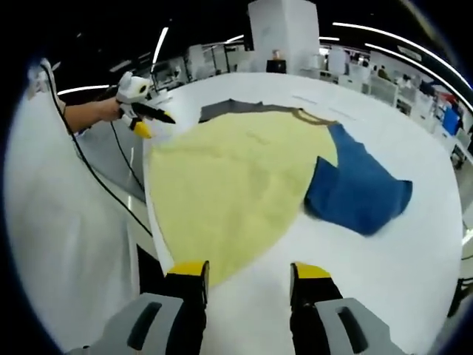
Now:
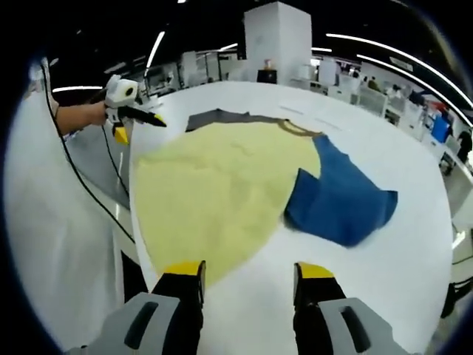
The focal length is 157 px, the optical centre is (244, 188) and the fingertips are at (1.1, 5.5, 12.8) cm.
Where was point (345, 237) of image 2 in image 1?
[363, 225]
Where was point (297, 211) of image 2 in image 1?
[317, 199]
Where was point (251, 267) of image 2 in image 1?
[269, 257]
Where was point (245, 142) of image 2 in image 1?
[260, 131]
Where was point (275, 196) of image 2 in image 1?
[294, 184]
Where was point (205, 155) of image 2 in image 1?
[220, 145]
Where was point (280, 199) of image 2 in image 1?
[299, 187]
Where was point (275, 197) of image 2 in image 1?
[294, 185]
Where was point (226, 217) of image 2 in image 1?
[245, 205]
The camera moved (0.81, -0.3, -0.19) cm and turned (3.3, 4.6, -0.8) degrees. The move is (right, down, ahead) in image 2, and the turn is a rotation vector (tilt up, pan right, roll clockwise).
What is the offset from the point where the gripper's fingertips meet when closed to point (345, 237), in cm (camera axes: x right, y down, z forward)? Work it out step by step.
In image 1: (363, 225)
Lens distortion: too large to triangulate
Depth ≈ 15.7 cm
Right of the camera ≈ 12.4 cm
Down from the camera ≈ 5.9 cm
From the fingertips = (right, down, depth) − fingertips = (12.4, 5.9, 15.7) − (1.1, 5.5, 12.8) = (11.3, 0.4, 2.9) cm
Between the fingers? no
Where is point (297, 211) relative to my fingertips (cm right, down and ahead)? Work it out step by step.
In image 1: (317, 199)
Lens distortion: small
Corrected for the turn = (317, 199) rotated by (-3.3, -4.6, 0.8) degrees = (302, 209)
Shift in x = 302 − 297 = 5 px, too small to triangulate
Depth ≈ 18.6 cm
Right of the camera ≈ 6.6 cm
Down from the camera ≈ 2.8 cm
From the fingertips = (right, down, depth) − fingertips = (6.6, 2.8, 18.6) − (1.1, 5.5, 12.8) = (5.5, -2.7, 5.8) cm
Between the fingers? no
